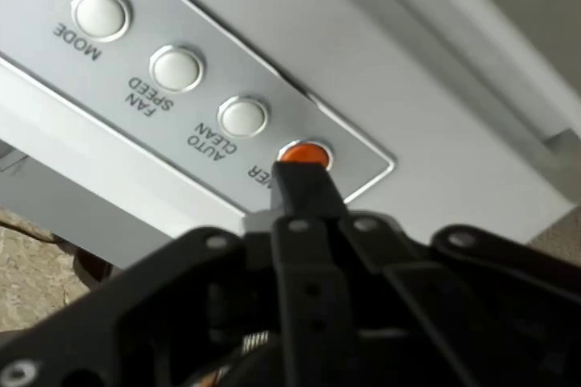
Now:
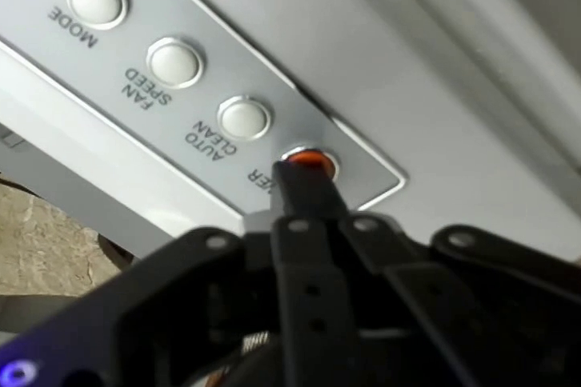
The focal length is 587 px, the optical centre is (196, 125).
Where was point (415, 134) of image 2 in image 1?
[400, 119]
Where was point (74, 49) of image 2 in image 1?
[79, 63]
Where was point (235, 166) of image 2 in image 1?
[235, 164]
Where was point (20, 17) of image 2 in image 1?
[25, 35]
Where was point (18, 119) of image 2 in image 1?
[22, 136]
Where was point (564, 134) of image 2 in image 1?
[529, 109]
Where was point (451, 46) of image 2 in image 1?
[426, 35]
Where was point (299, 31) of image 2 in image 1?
[291, 30]
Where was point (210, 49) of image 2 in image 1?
[209, 52]
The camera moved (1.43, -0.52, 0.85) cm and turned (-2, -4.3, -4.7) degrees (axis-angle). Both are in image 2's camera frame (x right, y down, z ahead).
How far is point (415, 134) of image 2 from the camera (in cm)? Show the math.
Match in image 1: (400, 119)
Lens distortion: small
Without the rotation = (400, 119) rotated by (2, 4.3, 4.7) degrees = (452, 117)
Parallax in x = 452 - 415 = 37 px
Pixels from centre = 452 - 196 = 256 px
Depth = (focal length * move right - pixels from centre * move ahead) / parallax = (587 * 1.43 - 256 * 0.85) / 37 = (839.41 - 217.6) / 37 = 621.81 / 37 = 16.8 cm
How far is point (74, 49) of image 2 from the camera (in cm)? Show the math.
Match in image 1: (79, 63)
Lens distortion: small
Without the rotation = (79, 63) rotated by (2, 4.3, 4.7) degrees = (130, 36)
Parallax in x = 130 - 74 = 56 px
Pixels from centre = 130 - 196 = -66 px
Depth = (focal length * move right - pixels from centre * move ahead) / parallax = (587 * 1.43 - (-66) * 0.85) / 56 = (839.41 - (-56.1)) / 56 = 895.51 / 56 = 16.0 cm
